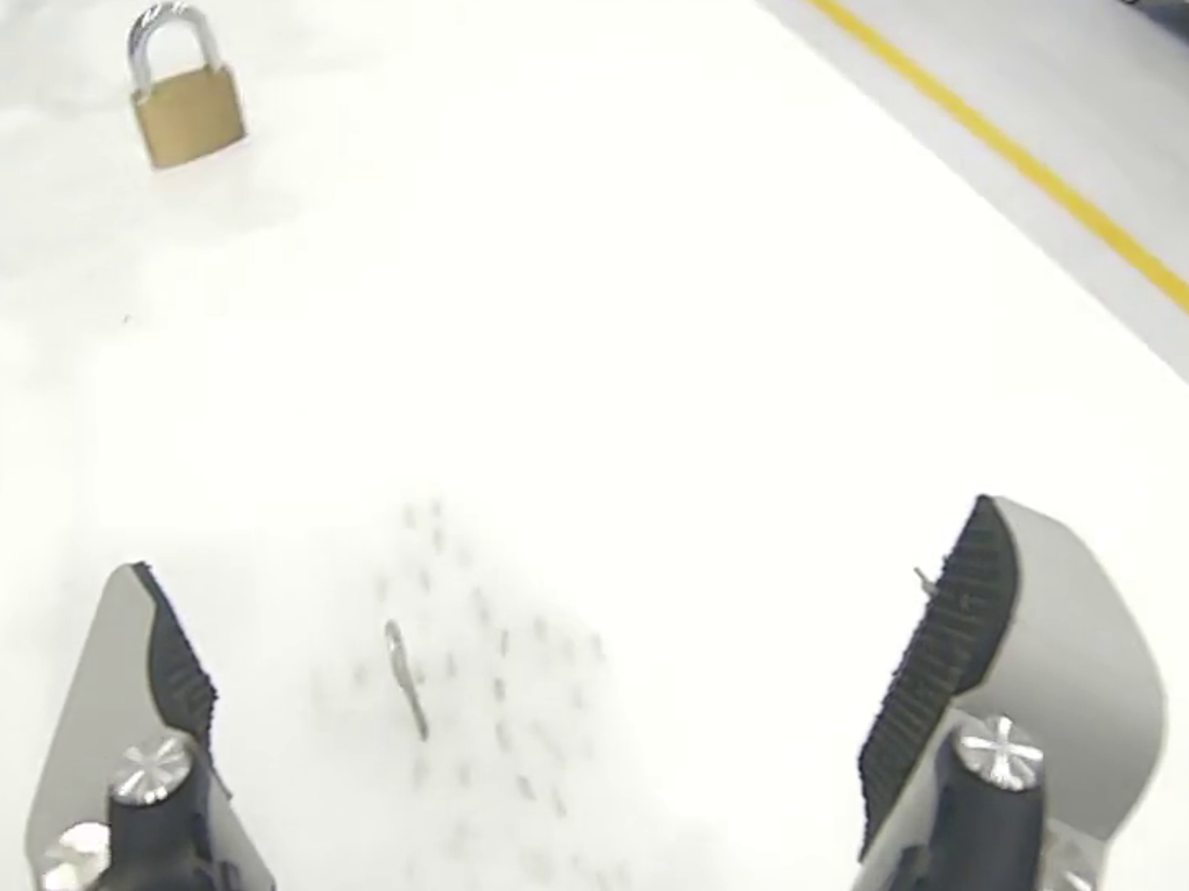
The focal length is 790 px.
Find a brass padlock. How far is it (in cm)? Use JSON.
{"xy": [194, 110], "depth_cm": 34.5}
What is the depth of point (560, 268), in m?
0.344
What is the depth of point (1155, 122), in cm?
205.5
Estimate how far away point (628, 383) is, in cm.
31.1
